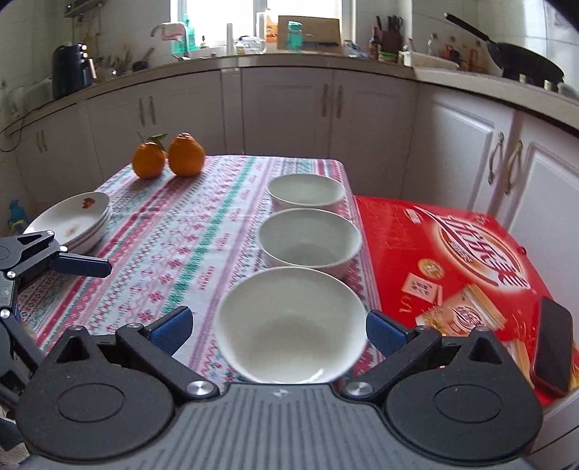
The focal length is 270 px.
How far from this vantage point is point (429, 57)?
0.81m

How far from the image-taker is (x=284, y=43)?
3.764ft

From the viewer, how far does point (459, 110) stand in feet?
2.09

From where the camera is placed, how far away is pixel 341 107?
1009 mm

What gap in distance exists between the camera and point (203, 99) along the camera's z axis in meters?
1.01

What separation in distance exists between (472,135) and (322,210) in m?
0.65

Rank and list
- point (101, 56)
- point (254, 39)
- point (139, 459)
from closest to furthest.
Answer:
point (139, 459) → point (254, 39) → point (101, 56)

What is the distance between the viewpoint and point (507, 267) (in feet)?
1.05

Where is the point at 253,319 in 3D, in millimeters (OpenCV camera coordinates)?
(-22, 60, 223)

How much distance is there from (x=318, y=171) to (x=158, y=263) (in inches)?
15.26

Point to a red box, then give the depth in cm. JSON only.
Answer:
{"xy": [452, 253], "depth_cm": 35.0}

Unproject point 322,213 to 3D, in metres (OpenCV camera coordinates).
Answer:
(0.050, -0.041, 0.315)

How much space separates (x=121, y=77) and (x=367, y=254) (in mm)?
1288

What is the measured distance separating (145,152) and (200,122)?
67.6 cm

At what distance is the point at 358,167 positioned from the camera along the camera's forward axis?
1172mm

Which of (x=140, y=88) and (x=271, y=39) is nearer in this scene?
(x=140, y=88)

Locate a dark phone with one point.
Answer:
(554,344)

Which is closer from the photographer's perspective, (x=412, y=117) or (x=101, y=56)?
(x=412, y=117)

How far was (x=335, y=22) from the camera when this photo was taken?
3.619 ft
